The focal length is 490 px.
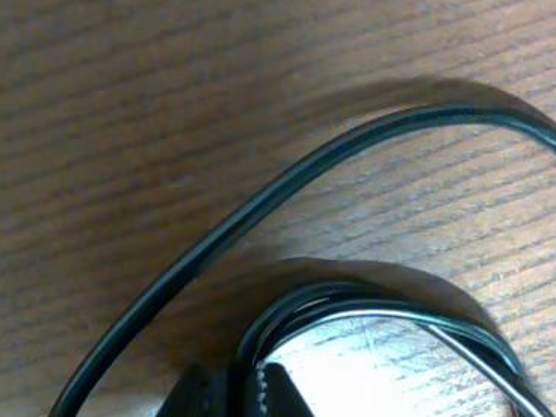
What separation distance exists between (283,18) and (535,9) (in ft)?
0.163

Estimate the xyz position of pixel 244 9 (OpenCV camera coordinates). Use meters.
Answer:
(-0.006, -0.035, 0.088)

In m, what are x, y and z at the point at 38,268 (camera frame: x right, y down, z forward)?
(-0.045, 0.011, 0.088)

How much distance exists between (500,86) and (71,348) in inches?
3.87

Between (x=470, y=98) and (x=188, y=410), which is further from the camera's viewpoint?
(x=470, y=98)

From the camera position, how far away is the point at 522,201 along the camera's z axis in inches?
4.17

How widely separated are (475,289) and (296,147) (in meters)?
0.050

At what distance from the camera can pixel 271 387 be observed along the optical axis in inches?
3.22

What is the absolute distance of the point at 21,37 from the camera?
0.081 m

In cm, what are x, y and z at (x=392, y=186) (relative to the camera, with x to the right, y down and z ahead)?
(2.2, -0.4, 9.9)

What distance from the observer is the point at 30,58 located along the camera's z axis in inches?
3.20

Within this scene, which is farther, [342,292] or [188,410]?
[342,292]

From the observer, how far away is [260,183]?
0.307 ft

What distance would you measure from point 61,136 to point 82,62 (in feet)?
0.044

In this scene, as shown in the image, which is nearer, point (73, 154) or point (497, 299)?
point (73, 154)

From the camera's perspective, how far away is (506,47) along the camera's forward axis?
99 millimetres

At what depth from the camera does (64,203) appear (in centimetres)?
8.7

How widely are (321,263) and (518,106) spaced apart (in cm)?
5.0

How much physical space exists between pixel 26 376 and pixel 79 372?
0.034ft

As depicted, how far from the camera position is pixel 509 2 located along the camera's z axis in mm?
98

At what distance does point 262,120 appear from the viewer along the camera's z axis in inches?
3.61
